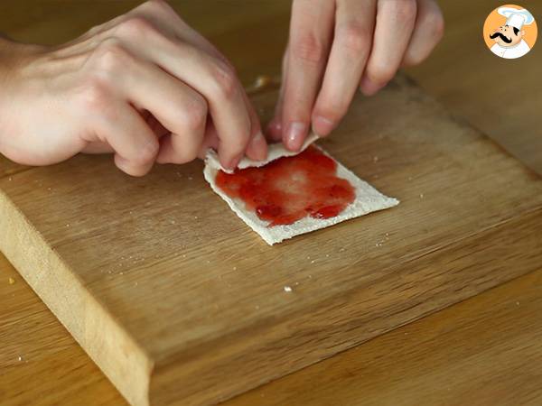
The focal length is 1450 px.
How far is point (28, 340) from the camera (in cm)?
80.4
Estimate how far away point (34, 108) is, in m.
0.853
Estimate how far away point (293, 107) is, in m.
0.901
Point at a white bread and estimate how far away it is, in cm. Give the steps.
Position in the image: (306, 224)
Opposite edges: (210, 186), (397, 204)
Apparent size = √((397 − 210)² + (204 − 186)²) = 188 px
Real size ≈ 11.0 cm
Distance from the camera = focal length × real size / apparent size = 1450 × 11.0 / 188 = 84.8 cm
